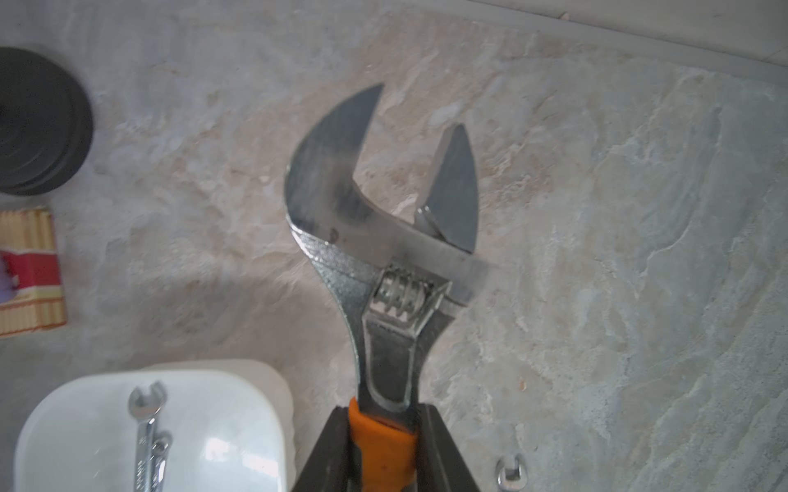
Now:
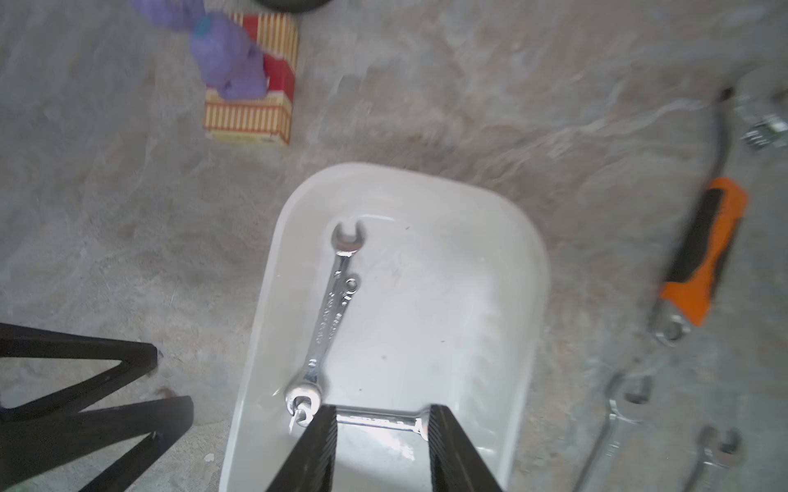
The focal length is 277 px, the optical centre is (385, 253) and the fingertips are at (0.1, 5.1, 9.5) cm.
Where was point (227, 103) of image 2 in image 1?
out of view
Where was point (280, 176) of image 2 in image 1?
[66, 357]
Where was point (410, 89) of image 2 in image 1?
[177, 240]
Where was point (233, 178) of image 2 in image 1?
[16, 373]
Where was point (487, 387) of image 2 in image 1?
out of view
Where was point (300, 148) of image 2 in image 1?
[81, 323]
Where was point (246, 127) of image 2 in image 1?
[1, 331]
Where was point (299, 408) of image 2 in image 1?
out of view
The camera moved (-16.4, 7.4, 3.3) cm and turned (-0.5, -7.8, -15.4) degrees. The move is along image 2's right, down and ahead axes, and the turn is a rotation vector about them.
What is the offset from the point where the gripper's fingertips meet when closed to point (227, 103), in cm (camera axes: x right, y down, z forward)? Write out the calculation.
Match in image 1: out of view, so can't triangulate
Depth by eye ≈ 22.8 cm
Right of the camera ≈ -13.0 cm
Down from the camera ≈ -11.6 cm
From the fingertips = (right, down, depth) - fingertips = (-13.0, -11.6, 22.8) - (0.1, 5.1, 9.5) = (-13.1, -16.7, 13.3) cm
Between the fingers? no
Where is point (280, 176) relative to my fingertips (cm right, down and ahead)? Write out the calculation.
Match in image 1: (66, 357)
Lens distortion: small
With the camera's turn undone = (66, 357) rotated by (0.5, 7.8, 15.4) degrees = (130, 269)
Shift in x = 130 - 280 = -150 px
Pixels from centre = 130 - 385 = -255 px
Depth = (focal length · move right - pixels from centre · move ahead) / shift = (277 · (-16.4) - (-255) · 3.3) / (-150) = (-4542.8 - (-841.5)) / (-150) = -3701.3 / (-150) = 24.7 cm
Right of the camera ≈ -9.4 cm
Down from the camera ≈ -6.4 cm
From the fingertips = (right, down, depth) - fingertips = (-9.4, -6.4, 24.7) - (0.1, 5.1, 9.5) = (-9.5, -11.5, 15.2) cm
Between the fingers? no
